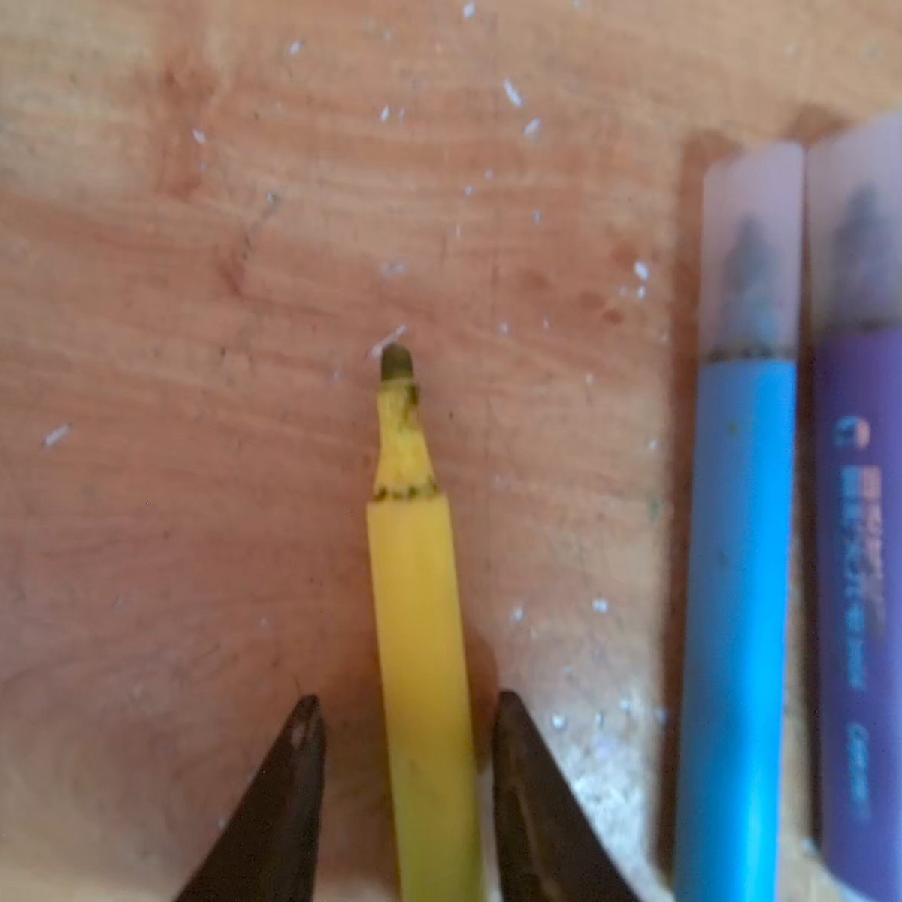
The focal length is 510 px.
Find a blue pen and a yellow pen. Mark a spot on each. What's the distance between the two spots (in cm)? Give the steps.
Blue pen: pixel (724, 869), depth: about 8.8 cm
Yellow pen: pixel (409, 515), depth: about 8.7 cm
Difference in the image plane: about 8.0 cm
Depth difference = 8.8 - 8.7 = 0.1 cm
Total distance = sqrt(difference in the image plane^2 + depth difference^2) = sqrt(8.0^2 + 0.1^2) = 8.0 cm
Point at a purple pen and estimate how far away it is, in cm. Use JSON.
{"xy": [870, 386], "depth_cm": 9.0}
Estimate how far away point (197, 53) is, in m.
0.10
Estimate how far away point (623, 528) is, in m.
0.10
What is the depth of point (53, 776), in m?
0.10
